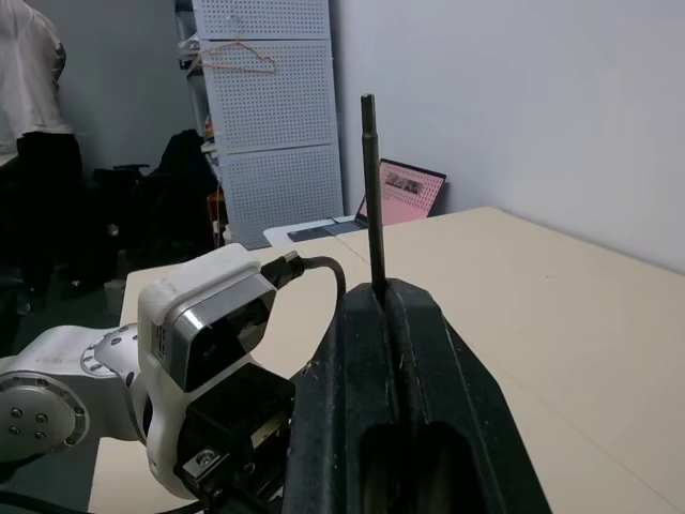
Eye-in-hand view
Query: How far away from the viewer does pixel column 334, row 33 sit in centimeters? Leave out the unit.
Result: 131.6
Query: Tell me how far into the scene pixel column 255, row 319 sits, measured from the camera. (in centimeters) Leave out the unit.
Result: 16.6
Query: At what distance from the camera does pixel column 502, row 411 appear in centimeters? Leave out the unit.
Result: 6.2
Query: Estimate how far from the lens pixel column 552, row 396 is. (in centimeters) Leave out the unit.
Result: 38.5
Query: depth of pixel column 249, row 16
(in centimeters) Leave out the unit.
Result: 122.0
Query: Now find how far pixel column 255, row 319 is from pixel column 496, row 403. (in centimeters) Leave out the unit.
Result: 11.7
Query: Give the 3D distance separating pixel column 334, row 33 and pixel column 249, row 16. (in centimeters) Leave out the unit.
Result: 26.3
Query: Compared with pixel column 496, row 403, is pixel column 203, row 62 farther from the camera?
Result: Yes
